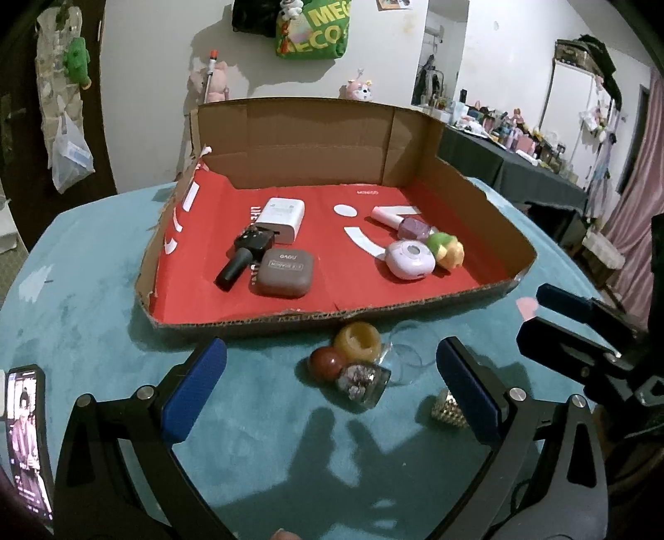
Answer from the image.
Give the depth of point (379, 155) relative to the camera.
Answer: ~37 centimetres
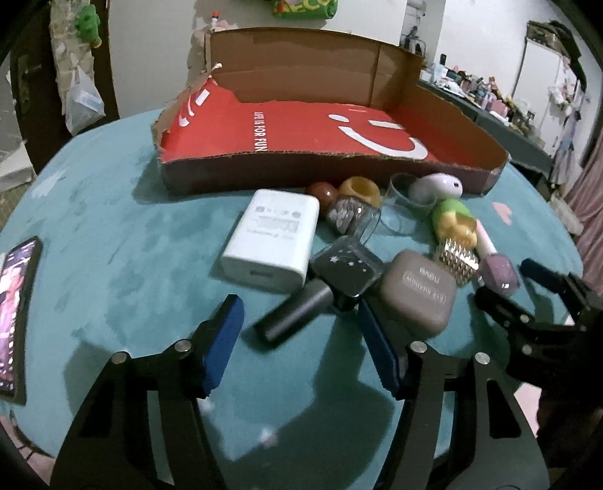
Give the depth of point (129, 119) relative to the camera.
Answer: ~32 centimetres
